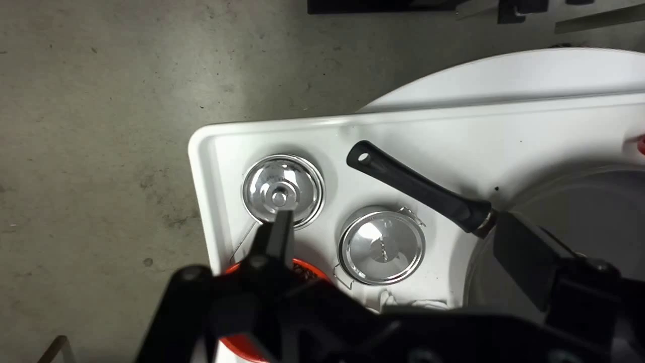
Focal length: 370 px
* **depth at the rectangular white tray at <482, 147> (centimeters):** 44.2
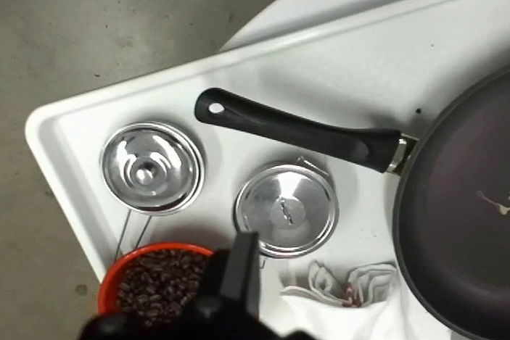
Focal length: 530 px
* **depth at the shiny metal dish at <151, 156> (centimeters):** 49.8
